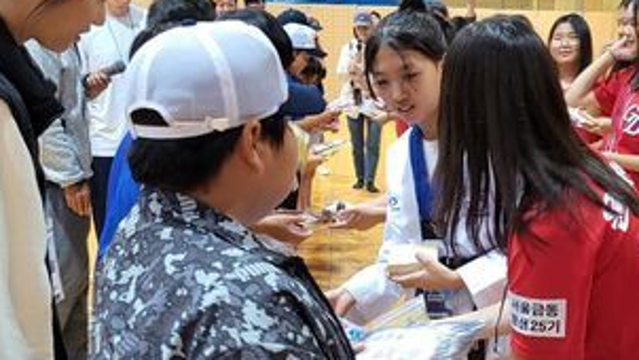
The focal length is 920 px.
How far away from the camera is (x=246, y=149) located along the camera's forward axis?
1188 millimetres

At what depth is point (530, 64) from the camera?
1725mm

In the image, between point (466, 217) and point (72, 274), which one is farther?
point (72, 274)

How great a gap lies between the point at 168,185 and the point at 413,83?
4.67 feet

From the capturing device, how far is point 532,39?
1737mm

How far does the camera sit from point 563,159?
1710 mm

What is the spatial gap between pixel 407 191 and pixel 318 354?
4.96ft

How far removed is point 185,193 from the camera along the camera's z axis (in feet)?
3.92

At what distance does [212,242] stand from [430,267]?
109cm

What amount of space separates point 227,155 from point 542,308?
2.31 ft

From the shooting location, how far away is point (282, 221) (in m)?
2.55

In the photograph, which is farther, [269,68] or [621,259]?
[621,259]

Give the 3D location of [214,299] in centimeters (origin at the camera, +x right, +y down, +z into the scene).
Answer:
(-12, 14, 105)

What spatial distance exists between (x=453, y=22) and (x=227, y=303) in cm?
406

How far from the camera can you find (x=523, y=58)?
5.65 feet

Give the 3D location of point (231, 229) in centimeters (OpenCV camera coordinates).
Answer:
(-11, 6, 118)

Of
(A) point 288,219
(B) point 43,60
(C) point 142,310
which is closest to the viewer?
(C) point 142,310

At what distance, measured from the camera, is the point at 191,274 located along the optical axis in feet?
3.58

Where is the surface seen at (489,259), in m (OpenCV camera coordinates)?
(0.40, 0.19, 2.13)

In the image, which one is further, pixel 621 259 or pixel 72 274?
pixel 72 274

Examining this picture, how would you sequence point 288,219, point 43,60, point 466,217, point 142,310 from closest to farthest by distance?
1. point 142,310
2. point 466,217
3. point 288,219
4. point 43,60

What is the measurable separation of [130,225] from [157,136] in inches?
5.5

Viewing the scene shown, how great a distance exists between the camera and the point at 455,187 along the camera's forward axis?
74.6 inches
